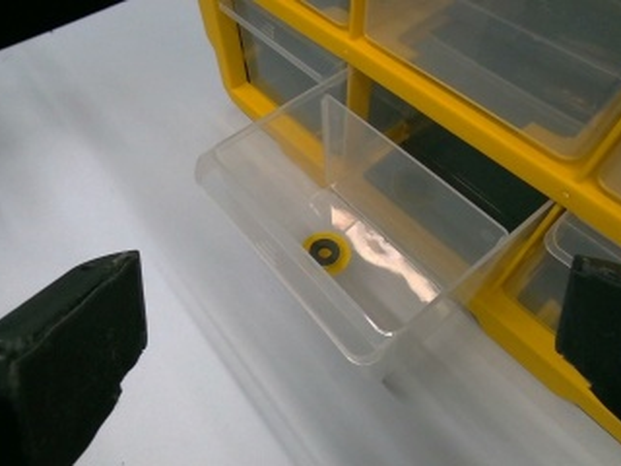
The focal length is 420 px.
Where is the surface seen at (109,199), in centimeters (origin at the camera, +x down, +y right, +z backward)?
(-2.5, -15.0, -31.3)

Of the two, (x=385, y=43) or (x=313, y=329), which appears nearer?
(x=385, y=43)

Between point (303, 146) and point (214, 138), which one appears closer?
point (303, 146)

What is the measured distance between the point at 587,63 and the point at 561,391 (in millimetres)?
170

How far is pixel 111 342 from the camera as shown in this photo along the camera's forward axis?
0.07 m

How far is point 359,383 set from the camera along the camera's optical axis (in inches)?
9.25

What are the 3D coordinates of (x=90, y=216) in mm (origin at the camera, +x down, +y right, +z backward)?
(-12, -161, -305)

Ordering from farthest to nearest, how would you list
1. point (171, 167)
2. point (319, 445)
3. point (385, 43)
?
point (171, 167) → point (319, 445) → point (385, 43)

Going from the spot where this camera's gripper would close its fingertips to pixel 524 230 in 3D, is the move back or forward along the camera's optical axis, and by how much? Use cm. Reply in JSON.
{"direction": "forward", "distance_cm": 5.6}

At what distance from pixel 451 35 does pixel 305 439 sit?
0.20 m

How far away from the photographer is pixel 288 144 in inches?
8.88

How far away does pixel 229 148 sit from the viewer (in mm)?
198

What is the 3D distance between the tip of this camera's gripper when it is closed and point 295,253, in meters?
0.05

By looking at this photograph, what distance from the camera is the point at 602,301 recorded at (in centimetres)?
7.5

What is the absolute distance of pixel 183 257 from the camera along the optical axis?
0.28 meters

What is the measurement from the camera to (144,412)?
23.0 centimetres

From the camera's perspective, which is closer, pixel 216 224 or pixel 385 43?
pixel 385 43

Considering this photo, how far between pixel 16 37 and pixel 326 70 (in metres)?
0.42

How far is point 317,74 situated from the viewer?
23.1 cm

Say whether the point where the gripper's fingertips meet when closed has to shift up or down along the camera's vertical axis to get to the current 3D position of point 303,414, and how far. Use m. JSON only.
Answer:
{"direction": "down", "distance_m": 0.091}

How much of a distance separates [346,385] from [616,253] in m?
0.14

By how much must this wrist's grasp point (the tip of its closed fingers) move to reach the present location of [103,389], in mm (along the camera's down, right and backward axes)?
(20, -44, 41)

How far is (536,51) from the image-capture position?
0.14 meters

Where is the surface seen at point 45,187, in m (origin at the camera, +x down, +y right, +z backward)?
(-0.035, -0.204, -0.321)

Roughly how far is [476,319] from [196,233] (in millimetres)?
190

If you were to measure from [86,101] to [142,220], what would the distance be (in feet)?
0.51

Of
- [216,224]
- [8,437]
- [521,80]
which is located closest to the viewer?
[8,437]
